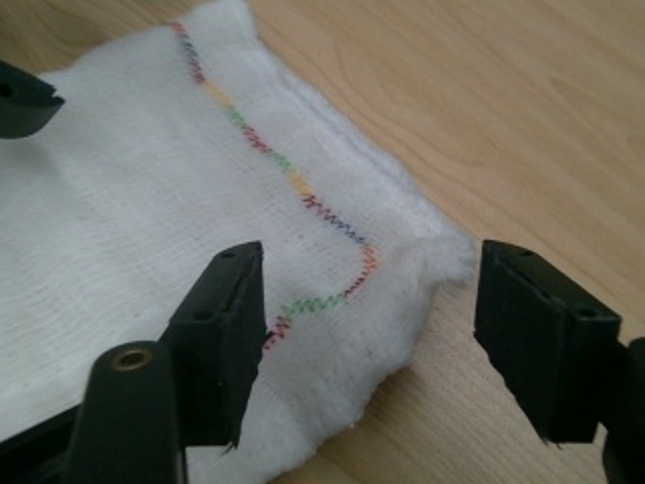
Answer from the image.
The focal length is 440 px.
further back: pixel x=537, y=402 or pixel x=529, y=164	pixel x=529, y=164
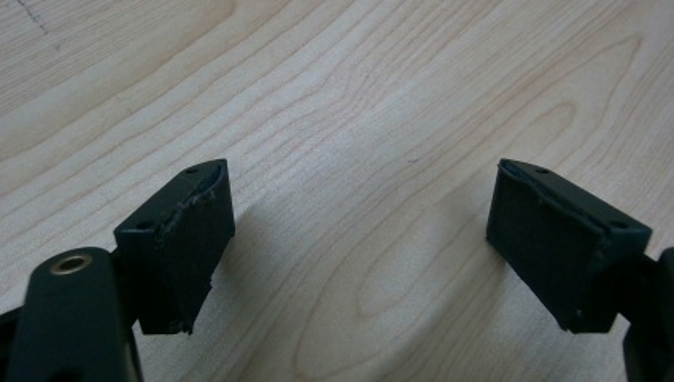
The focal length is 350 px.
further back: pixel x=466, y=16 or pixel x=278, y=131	pixel x=466, y=16
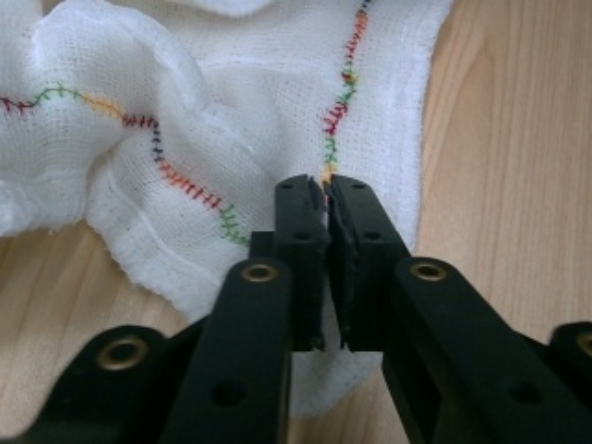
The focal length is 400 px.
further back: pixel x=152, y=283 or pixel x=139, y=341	pixel x=152, y=283
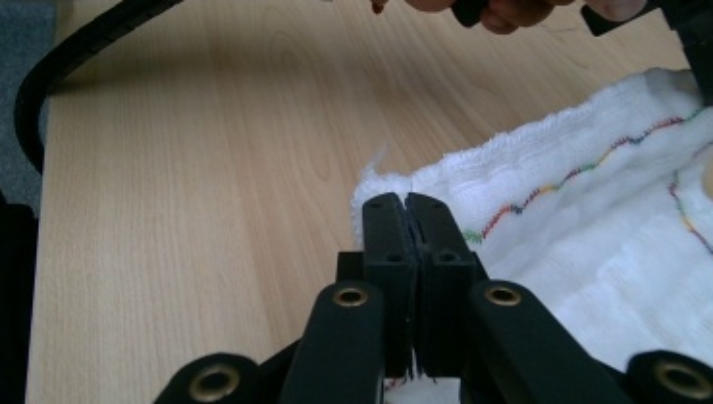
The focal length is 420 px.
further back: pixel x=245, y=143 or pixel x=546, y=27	pixel x=546, y=27
